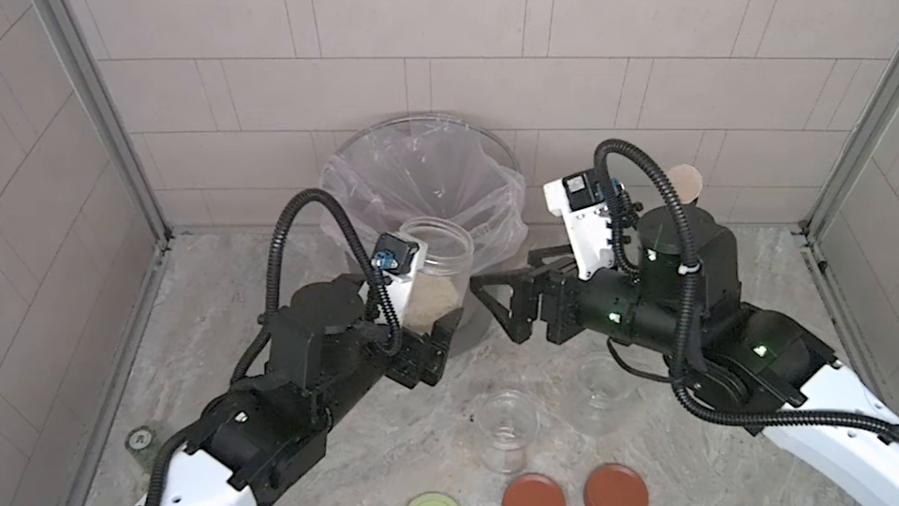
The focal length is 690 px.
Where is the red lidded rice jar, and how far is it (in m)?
(508, 424), 0.978 m
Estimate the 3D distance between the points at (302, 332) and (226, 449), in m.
0.10
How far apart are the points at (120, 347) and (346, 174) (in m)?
0.50
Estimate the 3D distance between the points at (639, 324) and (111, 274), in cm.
88.2
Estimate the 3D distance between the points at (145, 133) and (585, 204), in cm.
82.7
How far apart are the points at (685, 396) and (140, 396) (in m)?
0.80
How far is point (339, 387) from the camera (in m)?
0.57
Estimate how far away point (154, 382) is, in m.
1.02
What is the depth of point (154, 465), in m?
0.48
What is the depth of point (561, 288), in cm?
57.7
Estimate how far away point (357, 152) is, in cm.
96.1
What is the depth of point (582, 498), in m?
0.91
